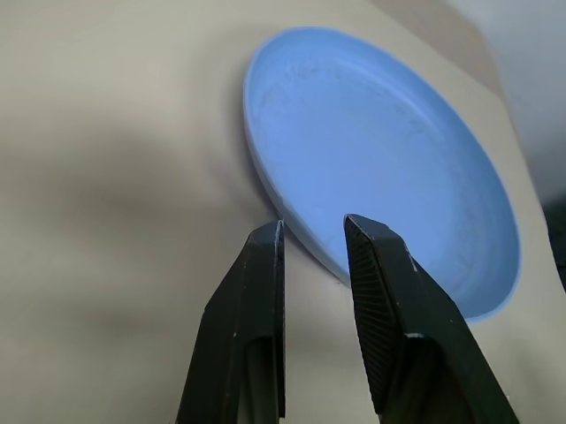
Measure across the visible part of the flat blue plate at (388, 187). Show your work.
Real size ≈ 19.1 cm
Opposite edges: (255, 54), (505, 303)
Apparent size = √((505 - 255)² + (303 - 54)²) = 353 px
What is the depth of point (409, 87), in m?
0.267
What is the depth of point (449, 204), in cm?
24.2
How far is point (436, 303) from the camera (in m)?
0.063
